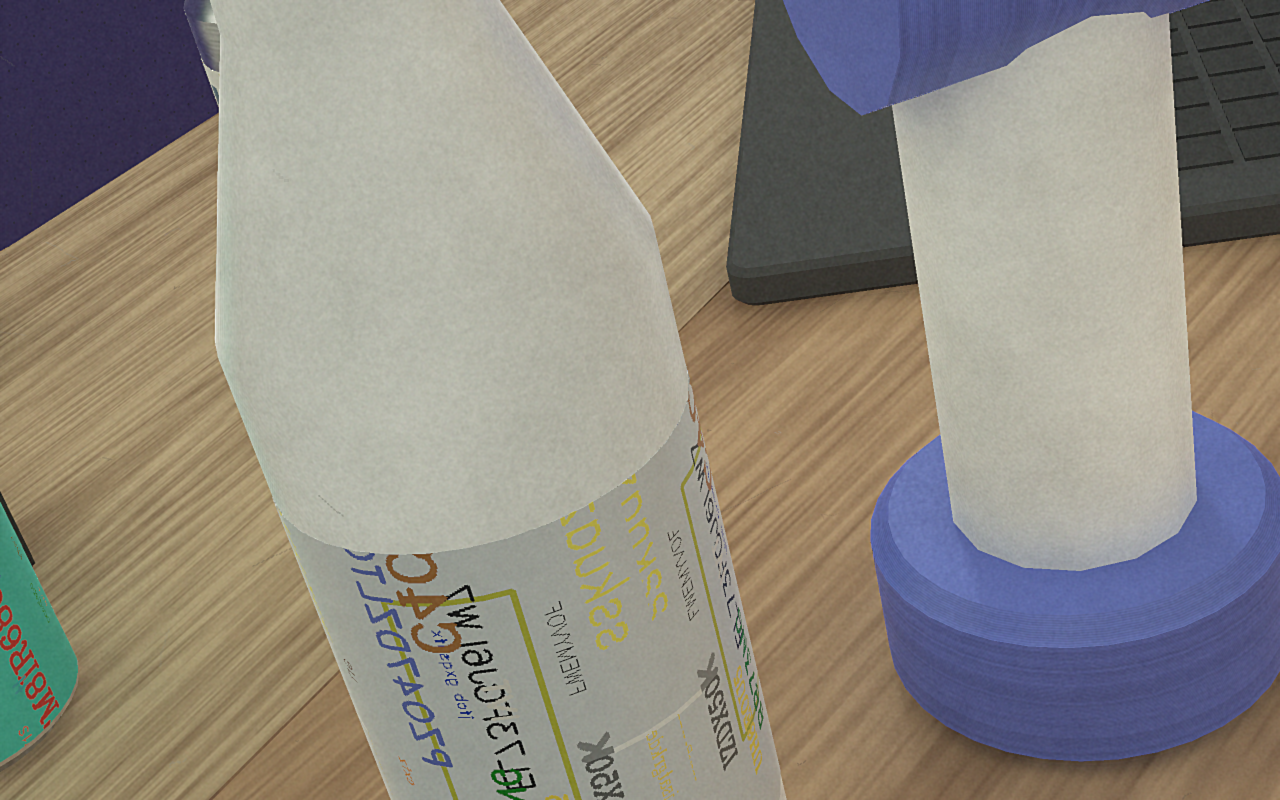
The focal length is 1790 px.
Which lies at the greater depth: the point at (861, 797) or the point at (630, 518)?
the point at (861, 797)

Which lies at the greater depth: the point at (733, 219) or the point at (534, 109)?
the point at (733, 219)

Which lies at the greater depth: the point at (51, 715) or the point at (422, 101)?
the point at (51, 715)

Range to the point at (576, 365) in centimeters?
approximately 21.9 cm

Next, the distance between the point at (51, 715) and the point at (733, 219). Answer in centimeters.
approximately 23.4 cm

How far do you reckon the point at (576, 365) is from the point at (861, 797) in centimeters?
approximately 14.7 cm

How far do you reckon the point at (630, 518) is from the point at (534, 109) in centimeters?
approximately 5.4 cm

